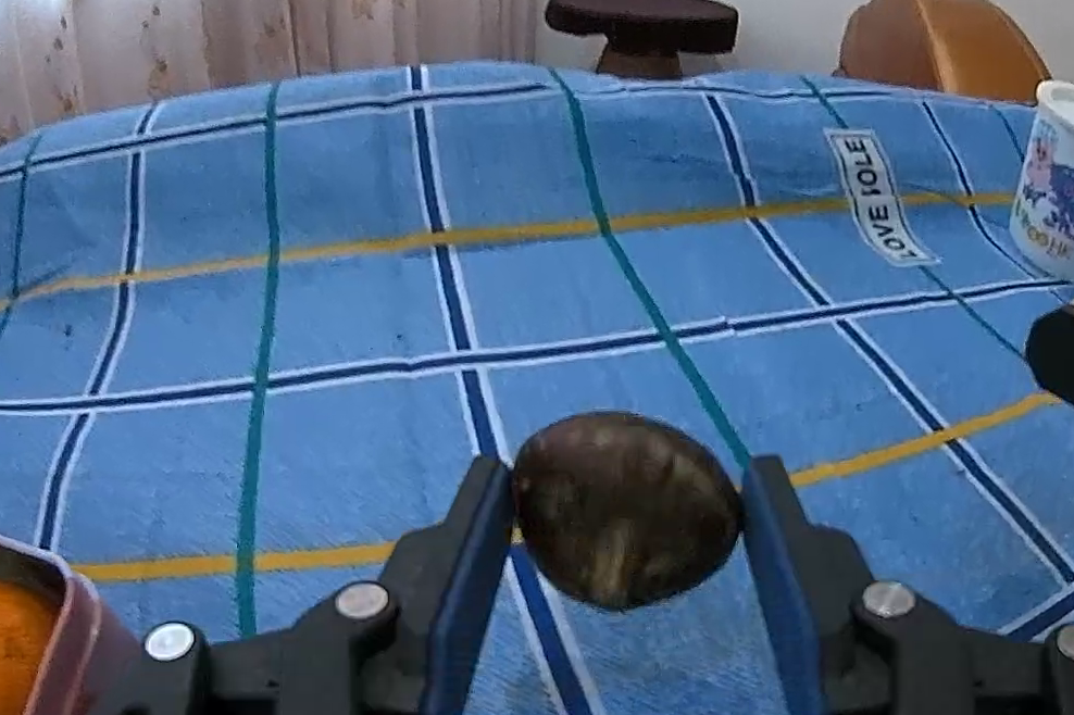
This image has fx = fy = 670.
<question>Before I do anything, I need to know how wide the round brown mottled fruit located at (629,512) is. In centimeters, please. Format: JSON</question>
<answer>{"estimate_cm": 3.6}</answer>
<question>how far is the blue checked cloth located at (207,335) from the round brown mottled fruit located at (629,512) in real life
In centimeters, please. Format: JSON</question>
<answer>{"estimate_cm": 21.5}</answer>
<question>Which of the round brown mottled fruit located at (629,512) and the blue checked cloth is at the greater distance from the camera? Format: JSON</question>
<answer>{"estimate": "blue checked cloth"}</answer>
